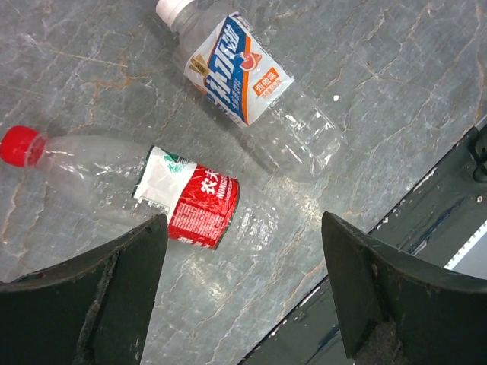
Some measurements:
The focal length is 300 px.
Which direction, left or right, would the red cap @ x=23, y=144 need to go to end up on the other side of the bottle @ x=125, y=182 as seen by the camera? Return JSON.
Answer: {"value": "right"}
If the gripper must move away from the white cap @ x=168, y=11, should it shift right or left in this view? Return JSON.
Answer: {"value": "right"}
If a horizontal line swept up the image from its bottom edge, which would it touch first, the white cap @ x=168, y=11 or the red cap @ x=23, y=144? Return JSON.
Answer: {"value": "the red cap"}
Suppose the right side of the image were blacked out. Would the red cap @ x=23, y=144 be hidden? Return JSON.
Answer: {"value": "no"}
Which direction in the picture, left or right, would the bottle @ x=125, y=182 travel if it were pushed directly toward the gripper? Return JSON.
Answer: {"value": "right"}
